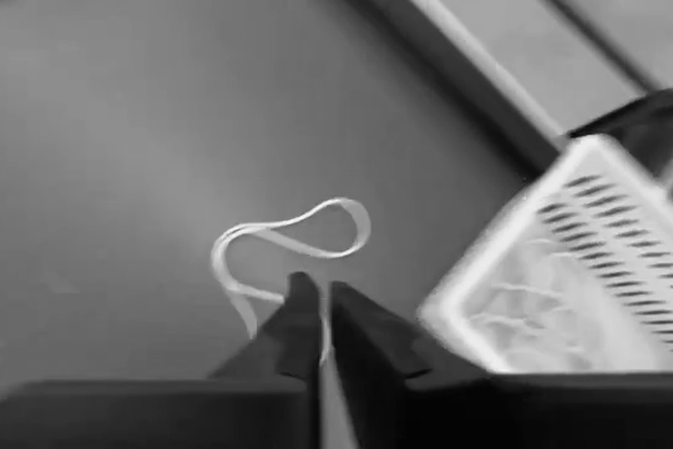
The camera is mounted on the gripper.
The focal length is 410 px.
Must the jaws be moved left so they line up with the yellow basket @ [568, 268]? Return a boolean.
false
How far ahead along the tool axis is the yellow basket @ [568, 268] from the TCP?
10 centimetres
